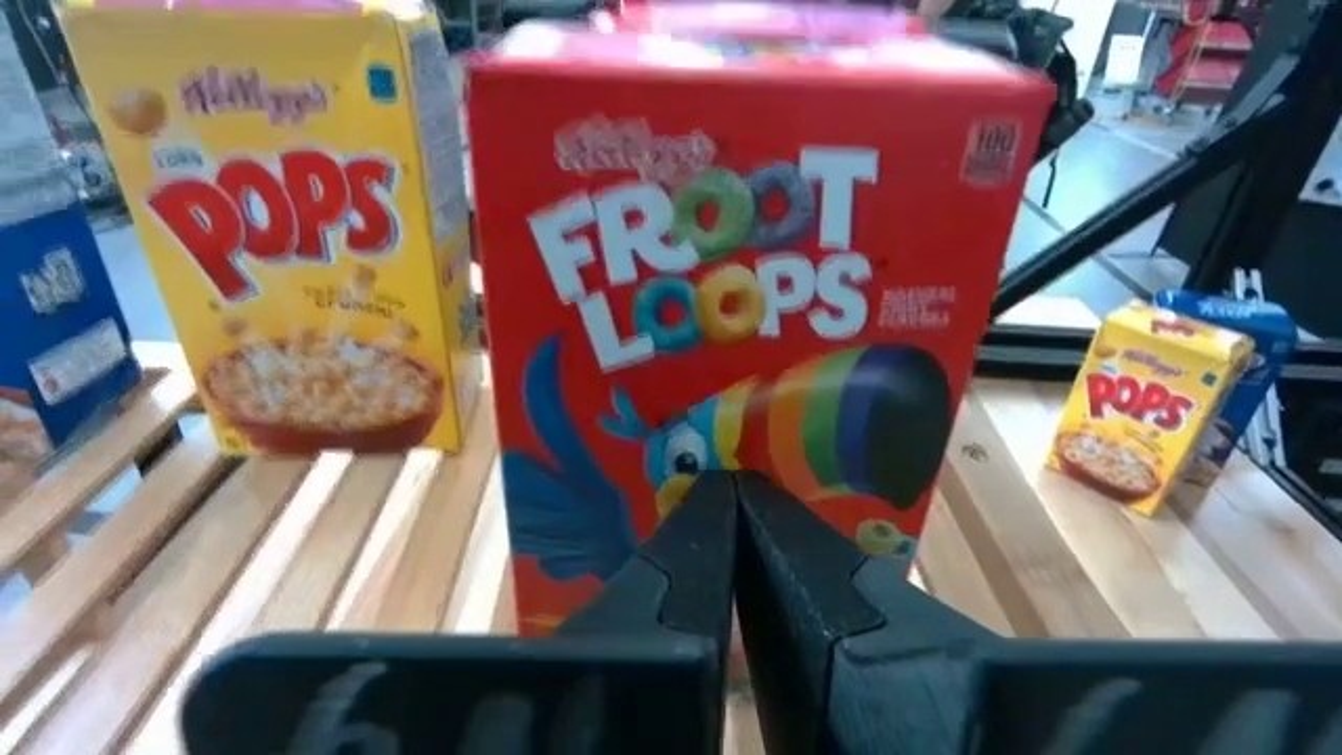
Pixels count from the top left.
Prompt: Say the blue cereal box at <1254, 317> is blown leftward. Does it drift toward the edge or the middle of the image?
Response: the middle

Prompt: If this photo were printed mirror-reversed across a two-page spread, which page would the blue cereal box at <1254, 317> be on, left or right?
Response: left

